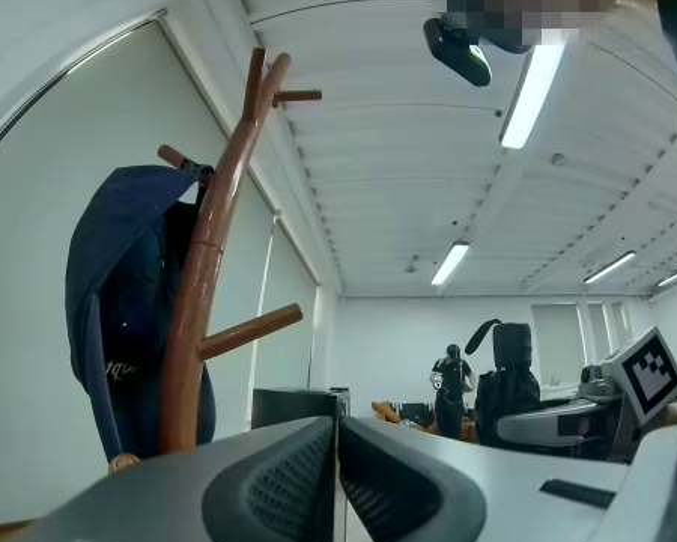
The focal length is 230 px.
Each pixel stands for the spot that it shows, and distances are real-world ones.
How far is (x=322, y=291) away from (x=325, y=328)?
2.113 ft

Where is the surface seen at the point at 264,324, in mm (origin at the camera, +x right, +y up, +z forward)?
(-63, -44, 181)

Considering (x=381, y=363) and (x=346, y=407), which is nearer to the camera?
(x=346, y=407)

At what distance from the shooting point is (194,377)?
14.5 cm

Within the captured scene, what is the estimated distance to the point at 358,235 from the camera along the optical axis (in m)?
3.193

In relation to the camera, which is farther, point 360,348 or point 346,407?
point 360,348

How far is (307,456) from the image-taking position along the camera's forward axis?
2.88 inches

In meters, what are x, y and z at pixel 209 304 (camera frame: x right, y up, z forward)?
(-0.110, -0.026, 0.177)

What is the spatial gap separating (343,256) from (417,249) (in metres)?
1.161

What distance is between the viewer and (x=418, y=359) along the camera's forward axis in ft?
12.787

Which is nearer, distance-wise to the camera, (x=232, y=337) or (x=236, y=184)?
(x=232, y=337)

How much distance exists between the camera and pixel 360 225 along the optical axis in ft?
9.794

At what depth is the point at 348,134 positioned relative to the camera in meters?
1.859

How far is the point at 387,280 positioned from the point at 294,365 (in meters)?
2.592

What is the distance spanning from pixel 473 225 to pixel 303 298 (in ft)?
7.993

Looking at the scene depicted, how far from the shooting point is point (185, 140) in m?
1.058

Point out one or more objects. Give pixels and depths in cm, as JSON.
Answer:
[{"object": "stand", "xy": [211, 273], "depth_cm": 18.4}]

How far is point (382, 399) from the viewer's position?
3.603m
